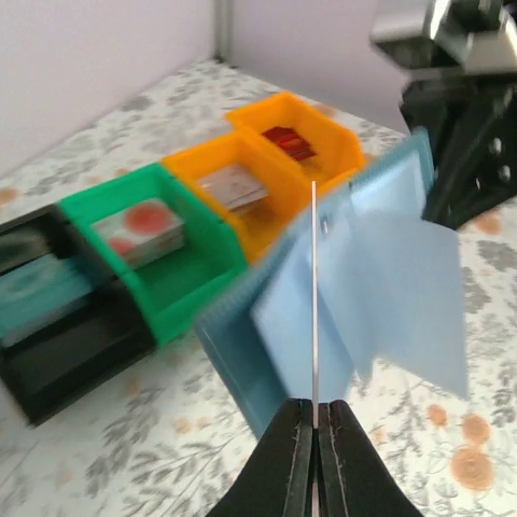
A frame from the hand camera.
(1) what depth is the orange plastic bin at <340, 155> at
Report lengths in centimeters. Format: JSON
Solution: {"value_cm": 66.1}
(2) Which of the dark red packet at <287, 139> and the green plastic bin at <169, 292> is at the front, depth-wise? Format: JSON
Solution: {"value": "green plastic bin"}
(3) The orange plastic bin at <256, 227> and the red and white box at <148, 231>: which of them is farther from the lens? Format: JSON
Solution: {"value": "orange plastic bin"}
